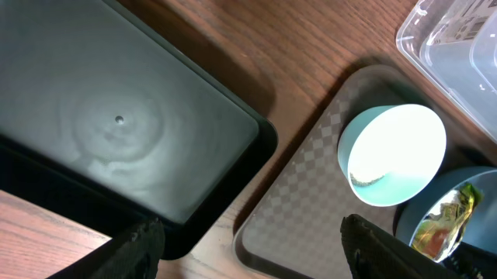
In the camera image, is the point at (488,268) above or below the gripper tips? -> below
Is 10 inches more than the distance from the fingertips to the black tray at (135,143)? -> yes
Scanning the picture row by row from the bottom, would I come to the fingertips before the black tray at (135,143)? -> yes
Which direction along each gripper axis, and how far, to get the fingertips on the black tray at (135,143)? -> left by 4.7 inches, down by 1.8 inches, forward by 6.4 inches
